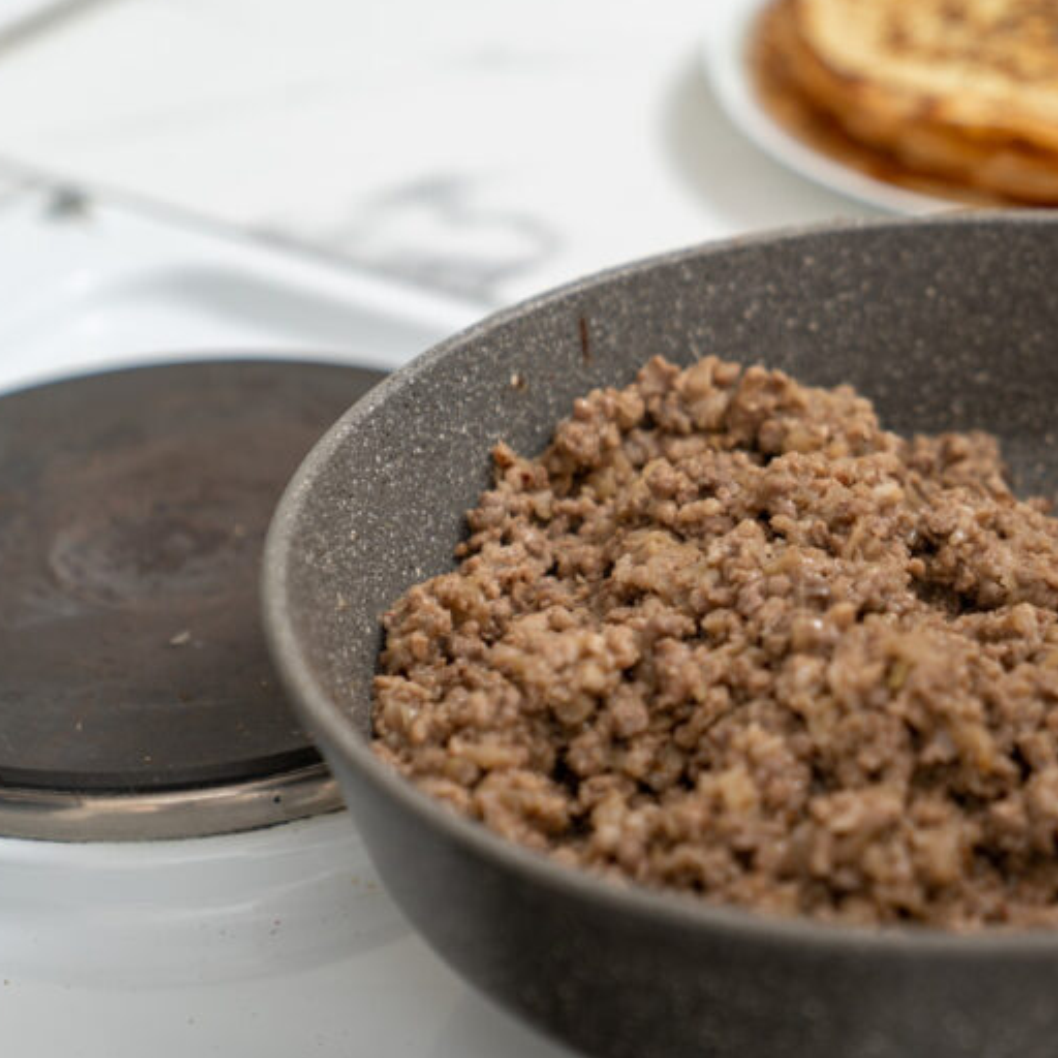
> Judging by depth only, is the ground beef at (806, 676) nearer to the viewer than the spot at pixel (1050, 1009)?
No.
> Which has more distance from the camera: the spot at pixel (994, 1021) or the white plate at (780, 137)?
The white plate at (780, 137).
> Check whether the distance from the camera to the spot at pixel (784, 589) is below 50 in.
Yes.
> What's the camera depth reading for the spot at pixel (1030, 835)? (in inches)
About 21.7 in.
